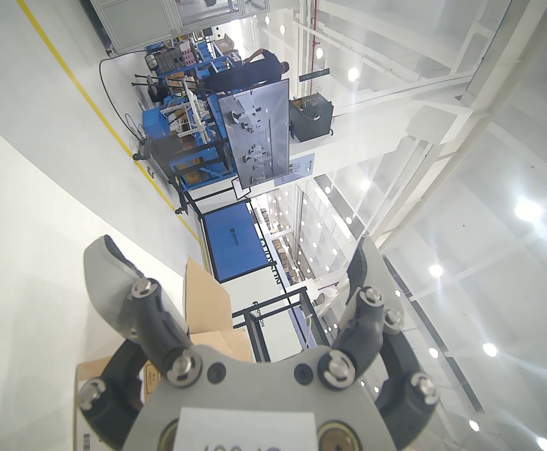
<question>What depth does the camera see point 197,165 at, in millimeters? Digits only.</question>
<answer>2884</answer>
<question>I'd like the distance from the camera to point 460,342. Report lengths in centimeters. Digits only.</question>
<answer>683.2</answer>
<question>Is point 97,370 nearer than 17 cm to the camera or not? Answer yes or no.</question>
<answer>no</answer>
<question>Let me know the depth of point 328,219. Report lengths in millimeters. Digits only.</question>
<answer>7917</answer>
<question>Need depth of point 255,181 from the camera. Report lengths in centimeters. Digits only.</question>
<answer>324.3</answer>
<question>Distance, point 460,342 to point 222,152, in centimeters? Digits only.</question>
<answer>1017.0</answer>
